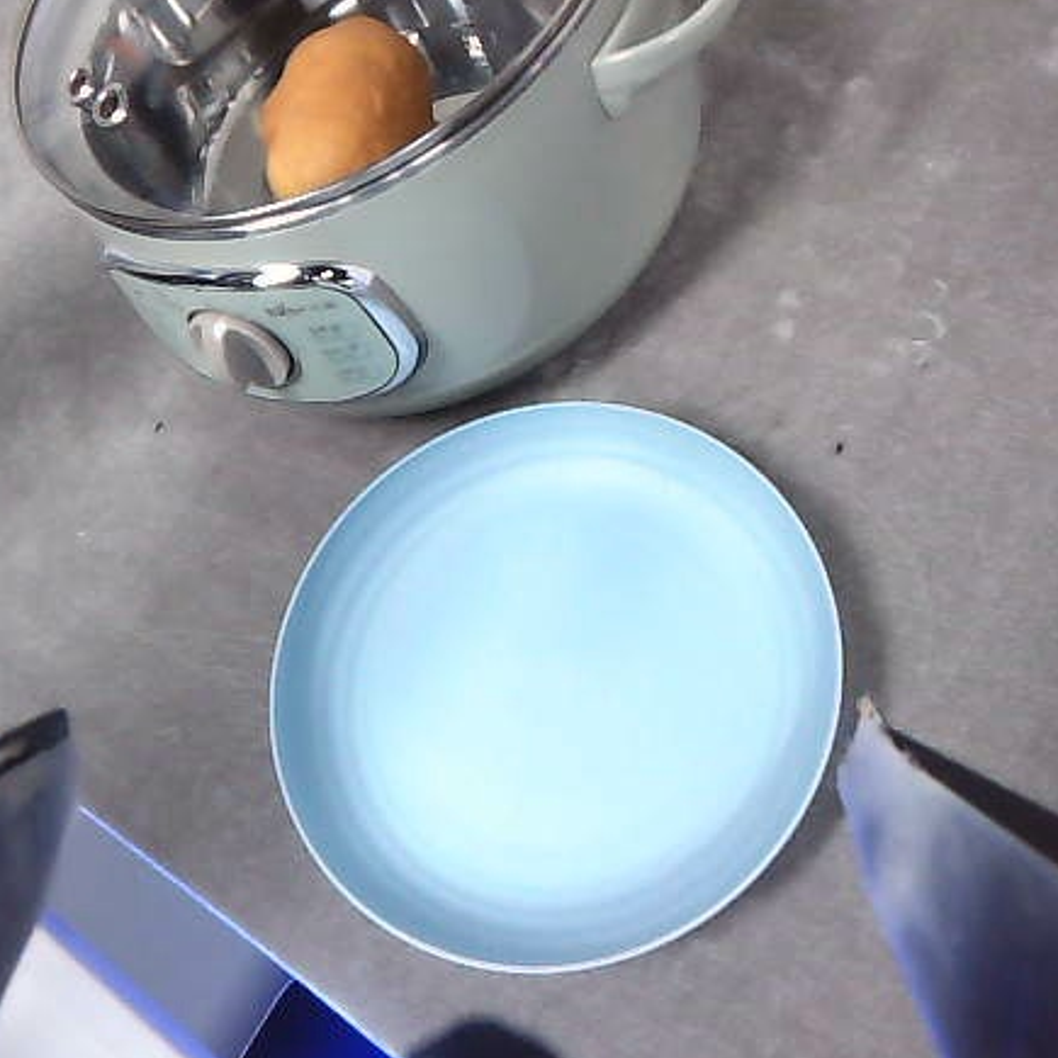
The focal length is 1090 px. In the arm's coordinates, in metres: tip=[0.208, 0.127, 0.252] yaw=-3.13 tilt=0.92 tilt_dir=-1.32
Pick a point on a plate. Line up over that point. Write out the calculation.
Plate: at (555, 679)
Spot straight below the gripper: (692, 991)
Error right in the picture ≈ -0.037 m
Error up in the picture ≈ 0.102 m
Picture right, in the arm's axes = (cos(yaw), sin(yaw)) = (cos(-3.13), sin(-3.13)) = (-1.000, -0.012)
Picture up, in the arm's axes = (-sin(yaw), cos(yaw)) = (0.012, -1.000)
Move = error right × picture right + error up × picture up = -0.037 × (-1.000, -0.012) + 0.102 × (0.012, -1.000) = (0.038, -0.102) m
New position = tip + move = (0.208, 0.127) + (0.038, -0.102) = (0.246, 0.025) m
Length of the move = √(0.038² + (-0.102)²) = 0.109 m
Lined up before the move (within 0.02 m)? 0.109 ≥ 0.02, so no
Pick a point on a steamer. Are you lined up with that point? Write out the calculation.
Steamer: at (494, 266)
Spot straight below the gripper: (692, 991)
Error right in the picture ≈ -0.034 m
Error up in the picture ≈ 0.220 m
Picture right, in the arm's axes = (cos(yaw), sin(yaw)) = (cos(-3.13), sin(-3.13)) = (-1.000, -0.012)
Picture up, in the arm's axes = (-sin(yaw), cos(yaw)) = (0.012, -1.000)
Move = error right × picture right + error up × picture up = -0.034 × (-1.000, -0.012) + 0.220 × (0.012, -1.000) = (0.037, -0.220) m
New position = tip + move = (0.208, 0.127) + (0.037, -0.220) = (0.245, -0.093) m
Length of the move = √(0.037² + (-0.220)²) = 0.223 m
Lined up (within 0.02 m)? 0.223 ≥ 0.02, so no
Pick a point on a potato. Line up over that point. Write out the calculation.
Potato: at (349, 100)
Spot straight below the gripper: (692, 991)
Error right in the picture ≈ -0.083 m
Error up in the picture ≈ 0.290 m
Picture right, in the arm's axes = (cos(yaw), sin(yaw)) = (cos(-3.13), sin(-3.13)) = (-1.000, -0.012)
Picture up, in the arm's axes = (-sin(yaw), cos(yaw)) = (0.012, -1.000)
Move = error right × picture right + error up × picture up = -0.083 × (-1.000, -0.012) + 0.290 × (0.012, -1.000) = (0.086, -0.289) m
New position = tip + move = (0.208, 0.127) + (0.086, -0.289) = (0.294, -0.162) m
Length of the move = √(0.086² + (-0.289)²) = 0.302 m
Lined up before the move (within 0.02 m)? 0.302 ≥ 0.02, so no
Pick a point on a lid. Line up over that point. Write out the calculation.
Lid: at (154, 71)
Spot straight below the gripper: (692, 991)
Error right in the picture ≈ -0.163 m
Error up in the picture ≈ 0.326 m
Picture right, in the arm's axes = (cos(yaw), sin(yaw)) = (cos(-3.13), sin(-3.13)) = (-1.000, -0.012)
Picture up, in the arm's axes = (-sin(yaw), cos(yaw)) = (0.012, -1.000)
Move = error right × picture right + error up × picture up = -0.163 × (-1.000, -0.012) + 0.326 × (0.012, -1.000) = (0.167, -0.324) m
New position = tip + move = (0.208, 0.127) + (0.167, -0.324) = (0.375, -0.197) m
Length of the move = √(0.167² + (-0.324)²) = 0.365 m
Lined up before the move (within 0.02 m)? 0.365 ≥ 0.02, so no
